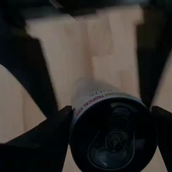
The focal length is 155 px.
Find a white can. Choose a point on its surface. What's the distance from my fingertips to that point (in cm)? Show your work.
Where the fingertips would meet: at (112, 114), depth ≈ 11.0 cm
White can: at (108, 126), depth ≈ 9.3 cm
Forward = object depth − fingertip depth = 9.3 − 11.0 = -1.7 cm
Right of the fingertips ≈ -0.4 cm
Down from the fingertips ≈ 0.5 cm
Total distance = √(forward² + right² + down²) = √((-1.7)² + (-0.4)² + 0.5²) = 1.8 cm
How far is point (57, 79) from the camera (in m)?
0.293
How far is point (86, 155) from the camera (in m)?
0.092
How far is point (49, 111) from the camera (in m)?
0.110
